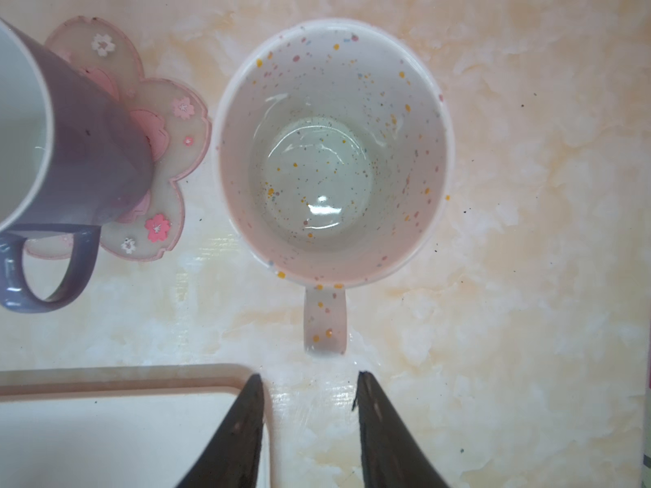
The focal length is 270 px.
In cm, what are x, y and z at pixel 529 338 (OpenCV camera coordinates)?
(16.1, 7.0, 23.3)

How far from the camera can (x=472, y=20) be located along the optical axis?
0.203 meters

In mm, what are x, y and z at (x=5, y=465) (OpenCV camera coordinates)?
(-229, 147, 184)

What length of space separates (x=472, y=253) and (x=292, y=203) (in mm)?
143

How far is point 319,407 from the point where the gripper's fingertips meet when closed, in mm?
137

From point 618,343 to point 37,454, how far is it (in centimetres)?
45.5

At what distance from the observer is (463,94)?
8.17 inches

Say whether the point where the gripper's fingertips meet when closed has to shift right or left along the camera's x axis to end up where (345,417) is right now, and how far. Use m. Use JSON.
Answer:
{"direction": "right", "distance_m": 0.020}

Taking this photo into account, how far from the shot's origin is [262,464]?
8.22 inches

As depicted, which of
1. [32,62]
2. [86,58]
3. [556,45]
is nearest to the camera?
[32,62]

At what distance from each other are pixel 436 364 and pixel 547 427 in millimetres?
110

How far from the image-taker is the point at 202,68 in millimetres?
181

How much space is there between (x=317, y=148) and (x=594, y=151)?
21.6cm

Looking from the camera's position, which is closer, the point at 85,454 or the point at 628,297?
the point at 85,454

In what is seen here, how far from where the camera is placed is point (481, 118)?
21.1 centimetres

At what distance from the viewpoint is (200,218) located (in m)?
0.189

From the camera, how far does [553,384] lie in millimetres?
240

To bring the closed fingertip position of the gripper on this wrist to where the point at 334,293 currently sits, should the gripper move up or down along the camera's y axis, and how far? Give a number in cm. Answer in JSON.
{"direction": "up", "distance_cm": 2.9}

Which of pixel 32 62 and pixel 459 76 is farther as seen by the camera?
pixel 459 76

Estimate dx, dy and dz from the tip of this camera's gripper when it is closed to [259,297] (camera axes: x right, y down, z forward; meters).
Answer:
(-0.043, -0.012, 0.104)

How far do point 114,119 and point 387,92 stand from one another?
13.8cm

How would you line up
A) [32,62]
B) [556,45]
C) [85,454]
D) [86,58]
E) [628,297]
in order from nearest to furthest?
[32,62], [86,58], [85,454], [556,45], [628,297]

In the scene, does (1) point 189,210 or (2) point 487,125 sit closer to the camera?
(1) point 189,210

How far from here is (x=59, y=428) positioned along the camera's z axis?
0.613 ft

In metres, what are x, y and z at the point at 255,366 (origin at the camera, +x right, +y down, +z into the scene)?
(-0.053, 0.086, 0.205)

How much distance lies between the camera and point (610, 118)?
0.739 ft

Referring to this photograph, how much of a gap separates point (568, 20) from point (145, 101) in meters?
0.314
